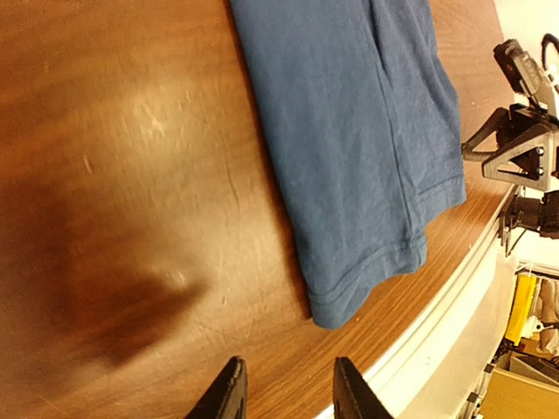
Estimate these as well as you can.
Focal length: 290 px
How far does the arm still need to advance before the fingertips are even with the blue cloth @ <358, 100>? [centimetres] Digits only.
10.6

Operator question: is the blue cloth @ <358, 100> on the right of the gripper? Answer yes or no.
Yes

